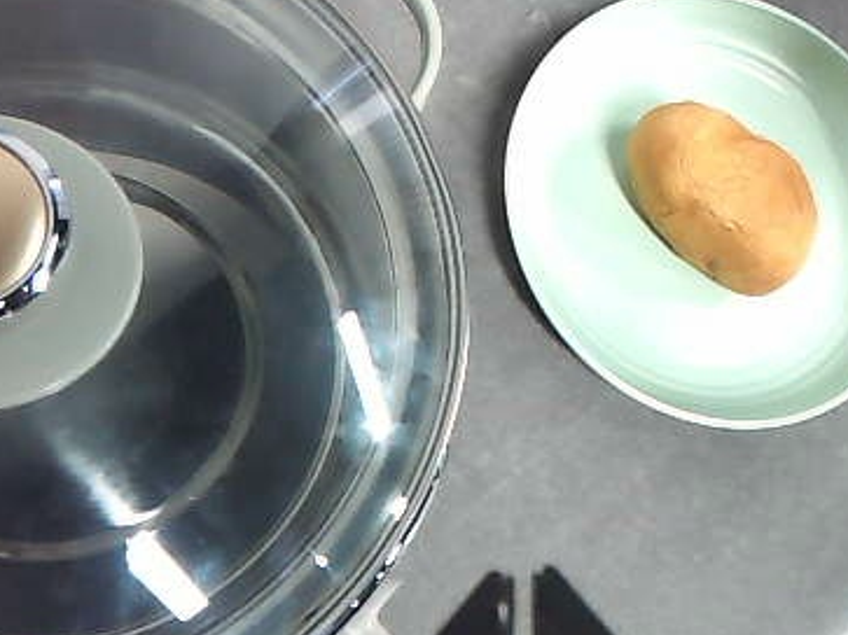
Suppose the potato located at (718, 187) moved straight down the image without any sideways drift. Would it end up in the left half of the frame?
no

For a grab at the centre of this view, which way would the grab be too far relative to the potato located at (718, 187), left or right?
left

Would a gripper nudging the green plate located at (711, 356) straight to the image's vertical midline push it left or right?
left

